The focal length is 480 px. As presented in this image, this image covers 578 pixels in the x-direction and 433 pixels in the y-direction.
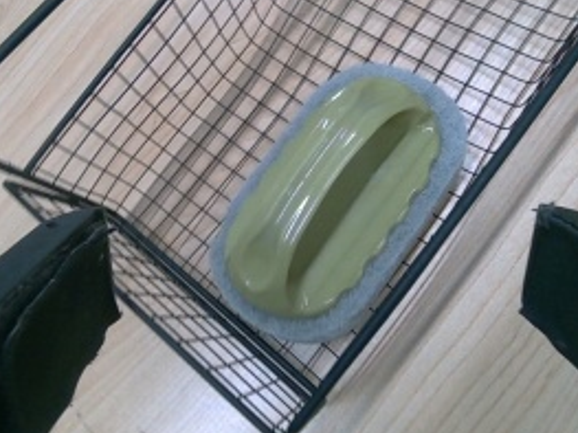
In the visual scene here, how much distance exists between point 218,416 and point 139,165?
138 millimetres

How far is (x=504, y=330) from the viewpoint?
0.690ft

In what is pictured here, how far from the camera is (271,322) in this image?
0.658 feet

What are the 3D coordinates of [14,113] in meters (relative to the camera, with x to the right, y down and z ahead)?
(-0.178, -0.067, 0.296)

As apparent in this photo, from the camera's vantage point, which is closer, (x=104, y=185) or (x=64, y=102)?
(x=104, y=185)

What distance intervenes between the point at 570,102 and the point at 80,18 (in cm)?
29.0

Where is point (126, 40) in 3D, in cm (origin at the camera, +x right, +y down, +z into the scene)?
(-6.5, -7.0, 18.5)

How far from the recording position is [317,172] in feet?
0.600

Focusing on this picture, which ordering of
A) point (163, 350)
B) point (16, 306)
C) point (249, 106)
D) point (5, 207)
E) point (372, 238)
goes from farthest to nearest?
point (5, 207) → point (249, 106) → point (163, 350) → point (372, 238) → point (16, 306)

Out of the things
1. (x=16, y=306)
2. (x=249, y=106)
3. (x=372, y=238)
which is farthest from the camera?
(x=249, y=106)

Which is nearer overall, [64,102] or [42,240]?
[42,240]

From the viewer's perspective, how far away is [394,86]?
20.1 cm

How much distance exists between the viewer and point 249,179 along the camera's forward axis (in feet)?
0.754

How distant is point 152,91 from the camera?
0.274m

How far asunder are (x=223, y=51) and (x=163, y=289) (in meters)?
0.138

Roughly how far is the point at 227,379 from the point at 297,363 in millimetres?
35

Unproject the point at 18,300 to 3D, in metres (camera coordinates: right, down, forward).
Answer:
(-0.037, 0.011, 0.063)

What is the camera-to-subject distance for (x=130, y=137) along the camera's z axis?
0.887 ft

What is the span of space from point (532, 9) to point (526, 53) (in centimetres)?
2.4

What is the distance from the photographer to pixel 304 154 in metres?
0.189

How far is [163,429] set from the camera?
9.08 inches

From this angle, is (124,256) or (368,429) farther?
(124,256)

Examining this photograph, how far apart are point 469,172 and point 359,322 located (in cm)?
8.6
